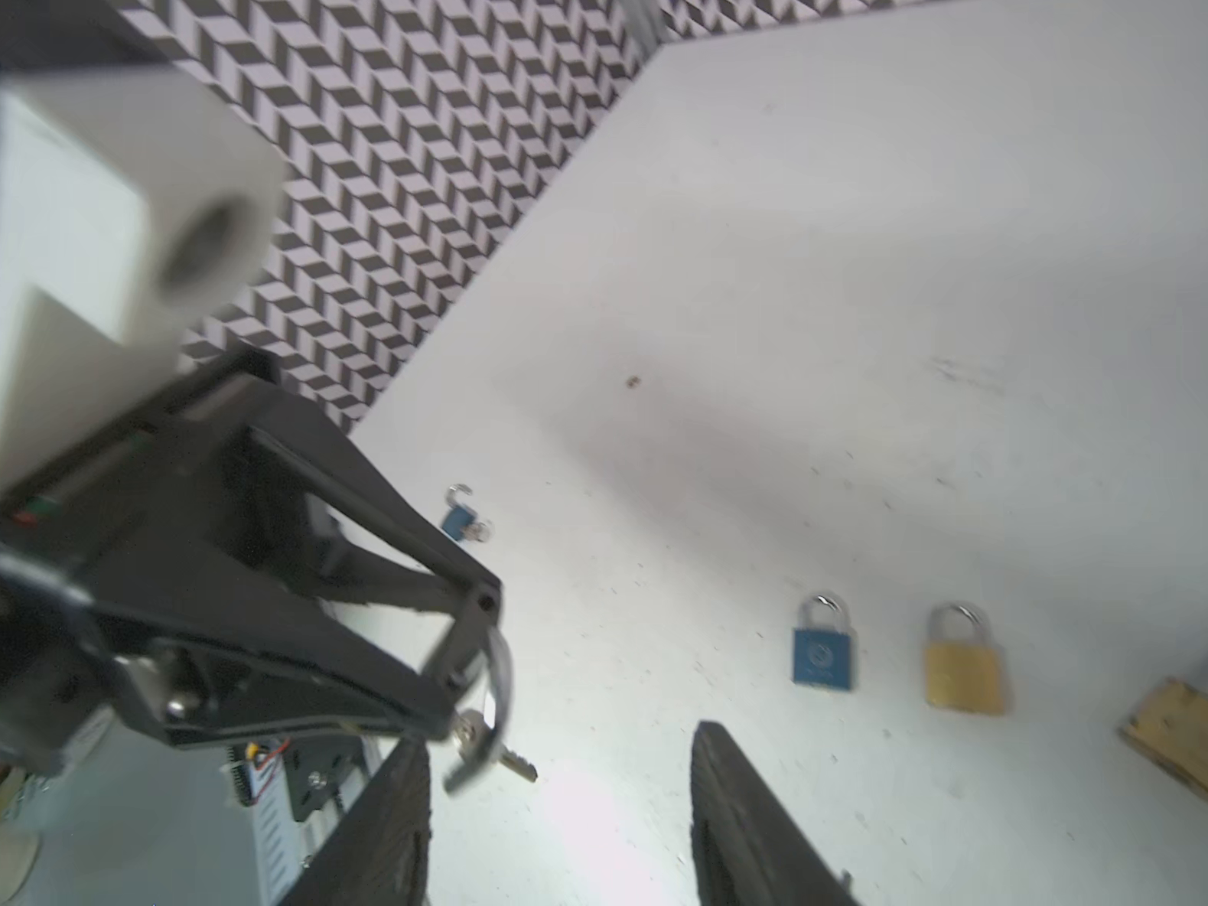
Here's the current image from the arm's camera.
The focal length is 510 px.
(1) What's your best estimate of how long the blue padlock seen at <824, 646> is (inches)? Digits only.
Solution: 1.7
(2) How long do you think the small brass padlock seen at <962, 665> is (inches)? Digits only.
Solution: 1.7
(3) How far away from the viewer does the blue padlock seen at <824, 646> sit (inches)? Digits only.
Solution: 9.5
